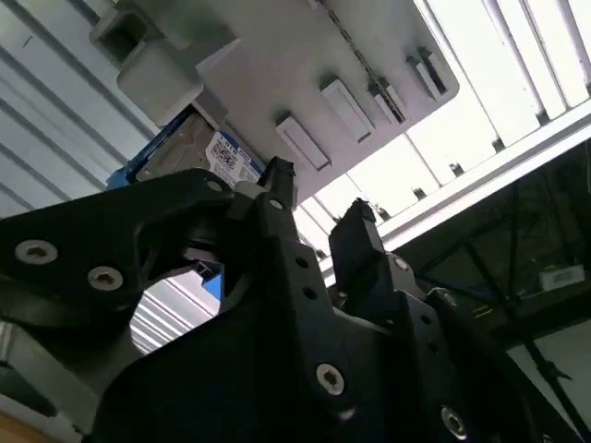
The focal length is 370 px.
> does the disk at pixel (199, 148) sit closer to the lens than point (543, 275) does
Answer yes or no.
Yes
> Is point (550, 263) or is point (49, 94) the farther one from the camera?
Point (550, 263)
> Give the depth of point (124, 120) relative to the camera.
322 mm
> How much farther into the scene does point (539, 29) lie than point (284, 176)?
139 mm
